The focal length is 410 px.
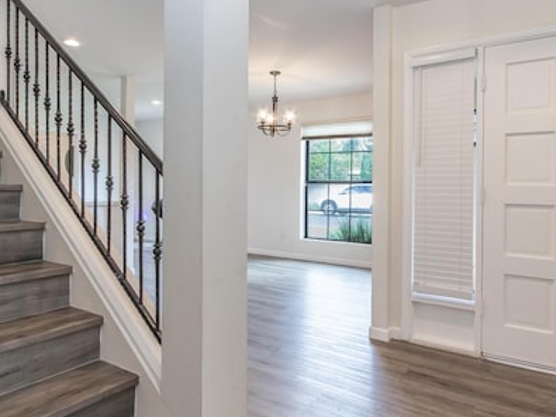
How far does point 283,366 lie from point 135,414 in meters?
1.24

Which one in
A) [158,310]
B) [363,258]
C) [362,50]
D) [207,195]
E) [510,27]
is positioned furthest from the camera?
[363,258]

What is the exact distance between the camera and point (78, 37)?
13.5ft

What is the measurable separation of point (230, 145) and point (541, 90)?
7.49 ft

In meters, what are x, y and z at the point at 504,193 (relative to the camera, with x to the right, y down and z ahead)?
(1.57, -0.11, 2.78)

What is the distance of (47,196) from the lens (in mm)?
2159

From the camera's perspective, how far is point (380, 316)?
324 centimetres

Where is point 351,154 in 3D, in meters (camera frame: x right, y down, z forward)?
(1.19, -0.89, 6.57)

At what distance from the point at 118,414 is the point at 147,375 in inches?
6.9

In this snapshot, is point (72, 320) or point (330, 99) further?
point (330, 99)

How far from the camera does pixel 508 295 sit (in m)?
2.80

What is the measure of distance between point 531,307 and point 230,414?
2.17 m

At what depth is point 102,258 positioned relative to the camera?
1.97m

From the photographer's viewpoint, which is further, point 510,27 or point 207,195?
point 510,27

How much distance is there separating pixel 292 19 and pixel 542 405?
3207 mm

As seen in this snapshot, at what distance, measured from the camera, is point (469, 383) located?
252 centimetres

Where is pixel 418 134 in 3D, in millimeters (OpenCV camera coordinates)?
(1096, -579, 3123)

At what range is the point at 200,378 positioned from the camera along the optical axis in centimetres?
150

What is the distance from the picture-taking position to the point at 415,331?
3.20m

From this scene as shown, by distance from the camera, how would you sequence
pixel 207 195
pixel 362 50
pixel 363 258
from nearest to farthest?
pixel 207 195
pixel 362 50
pixel 363 258

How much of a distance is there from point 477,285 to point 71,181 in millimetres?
2707

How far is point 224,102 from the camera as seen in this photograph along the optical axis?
150 centimetres

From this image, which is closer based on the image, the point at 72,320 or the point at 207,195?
the point at 207,195
